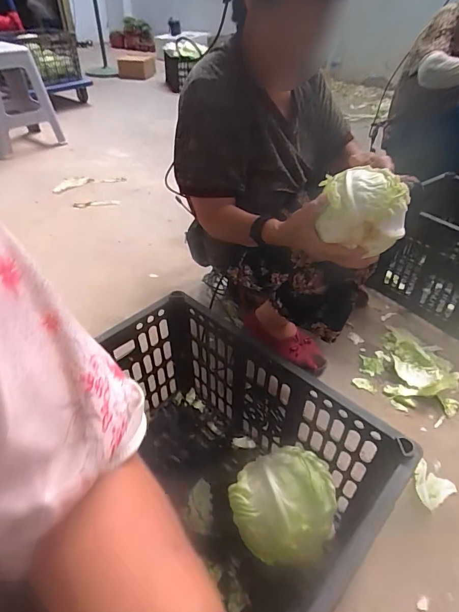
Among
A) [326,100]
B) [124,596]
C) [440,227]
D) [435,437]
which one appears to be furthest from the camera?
[440,227]

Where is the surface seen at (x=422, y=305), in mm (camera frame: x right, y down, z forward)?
(581, -1, 1139)

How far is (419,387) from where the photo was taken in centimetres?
89.7

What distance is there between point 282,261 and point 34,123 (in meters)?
2.195

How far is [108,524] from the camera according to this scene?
0.190 meters

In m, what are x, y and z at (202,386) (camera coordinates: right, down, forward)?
(-0.058, 0.175, 0.824)

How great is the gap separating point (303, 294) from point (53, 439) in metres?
0.648

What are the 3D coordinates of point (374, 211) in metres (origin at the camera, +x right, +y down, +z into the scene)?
(0.209, -0.136, 0.544)

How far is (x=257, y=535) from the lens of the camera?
543 mm

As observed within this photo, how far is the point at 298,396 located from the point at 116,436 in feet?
1.376

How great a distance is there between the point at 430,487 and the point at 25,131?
8.931 ft

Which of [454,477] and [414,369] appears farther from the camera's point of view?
[414,369]

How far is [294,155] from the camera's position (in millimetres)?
835

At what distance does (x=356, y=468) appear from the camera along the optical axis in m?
0.584

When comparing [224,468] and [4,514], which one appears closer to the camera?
[4,514]

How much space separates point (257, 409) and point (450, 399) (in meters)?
0.498

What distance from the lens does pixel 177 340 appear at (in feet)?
2.389

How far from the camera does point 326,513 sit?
54.9 cm

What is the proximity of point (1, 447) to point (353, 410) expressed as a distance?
46.0cm

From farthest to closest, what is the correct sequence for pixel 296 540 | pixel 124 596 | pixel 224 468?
pixel 224 468 → pixel 296 540 → pixel 124 596

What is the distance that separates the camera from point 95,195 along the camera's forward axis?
181.8 centimetres

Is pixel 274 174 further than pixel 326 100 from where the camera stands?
No

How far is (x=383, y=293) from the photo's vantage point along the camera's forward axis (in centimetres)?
123.5
